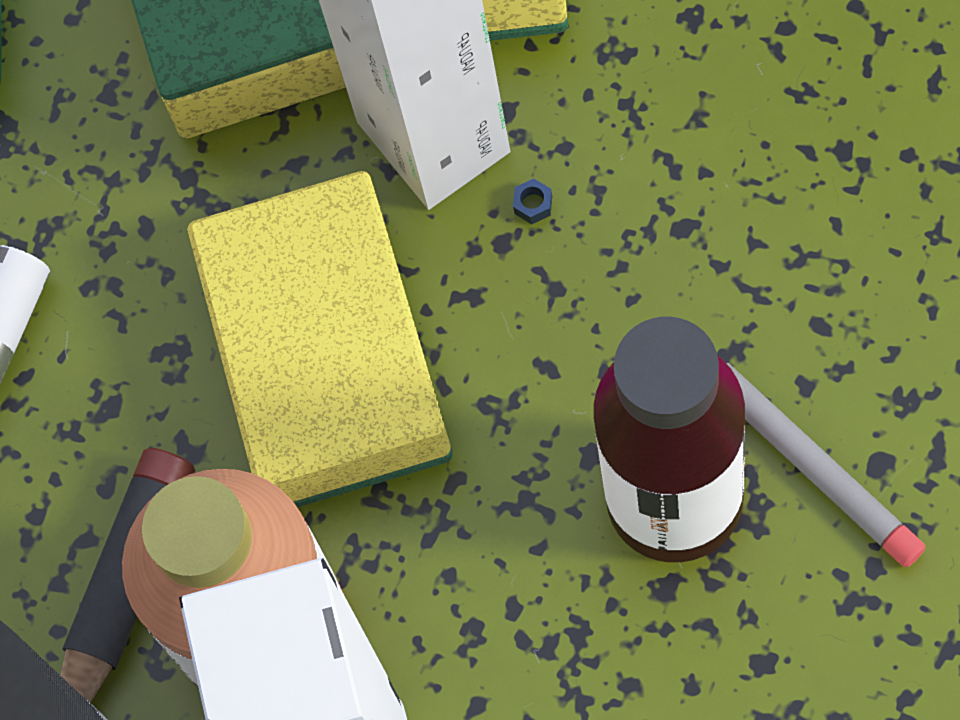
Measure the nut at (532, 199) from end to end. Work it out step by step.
True span ≈ 1.6 cm
Opposite edges: (532, 179), (532, 223)
Span in pixels = 223 - 179 = 44 px
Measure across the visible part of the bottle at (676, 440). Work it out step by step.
True span ≈ 4.4 cm
Opposite edges: (597, 440), (744, 440)
Span in pixels = 744 - 597 = 147 px
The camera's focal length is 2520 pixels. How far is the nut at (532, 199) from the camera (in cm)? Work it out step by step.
Distance from the camera = focal length · true span / span in pixels = 2520 · 1.6 / 44 = 91.6 cm
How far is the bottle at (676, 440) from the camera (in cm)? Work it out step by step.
Distance from the camera = focal length · true span / span in pixels = 2520 · 4.4 / 147 = 75.4 cm
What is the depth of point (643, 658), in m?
0.824
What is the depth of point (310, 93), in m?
0.902
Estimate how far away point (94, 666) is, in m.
0.824
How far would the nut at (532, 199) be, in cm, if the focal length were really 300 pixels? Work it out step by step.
Distance from the camera = focal length · true span / span in pixels = 300 · 1.6 / 44 = 10.9 cm
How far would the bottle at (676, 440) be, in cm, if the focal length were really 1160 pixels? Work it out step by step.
Distance from the camera = focal length · true span / span in pixels = 1160 · 4.4 / 147 = 34.7 cm
